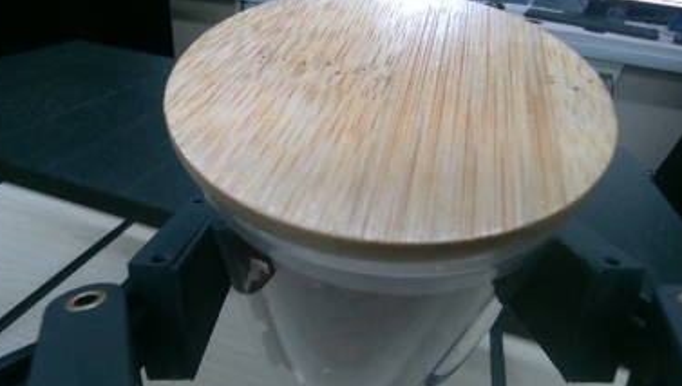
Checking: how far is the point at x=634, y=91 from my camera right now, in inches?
59.0 inches.
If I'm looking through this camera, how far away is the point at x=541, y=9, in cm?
174.4 centimetres.
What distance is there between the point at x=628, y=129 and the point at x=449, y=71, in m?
1.876 metres.
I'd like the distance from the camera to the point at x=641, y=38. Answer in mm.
1492 millimetres.
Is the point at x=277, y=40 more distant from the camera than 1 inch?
Yes.
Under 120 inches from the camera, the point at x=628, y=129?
Yes.
